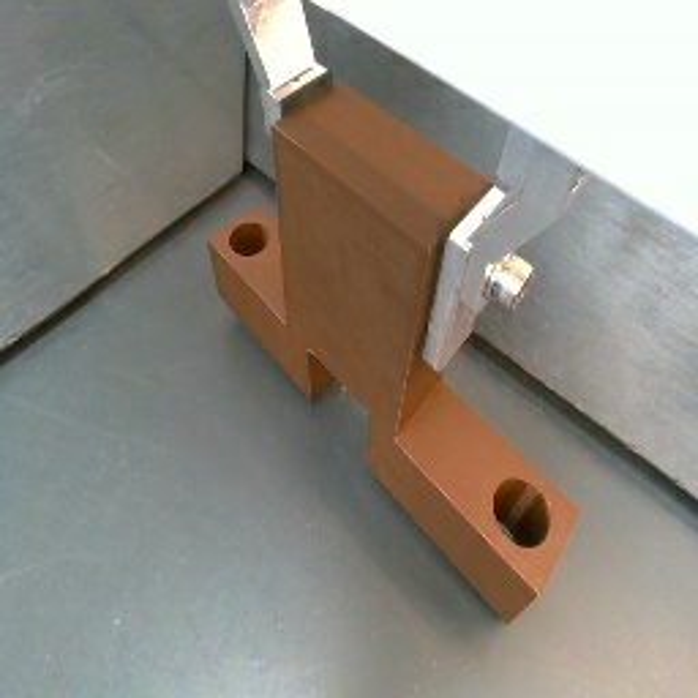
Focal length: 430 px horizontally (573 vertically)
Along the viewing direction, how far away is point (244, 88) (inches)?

around 11.8 inches

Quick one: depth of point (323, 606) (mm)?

around 166 millimeters

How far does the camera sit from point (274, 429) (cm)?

around 20.5 centimeters

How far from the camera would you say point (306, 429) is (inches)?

around 8.1 inches

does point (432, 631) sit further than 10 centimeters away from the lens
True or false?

true

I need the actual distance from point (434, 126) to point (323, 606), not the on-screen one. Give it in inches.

around 7.6 inches

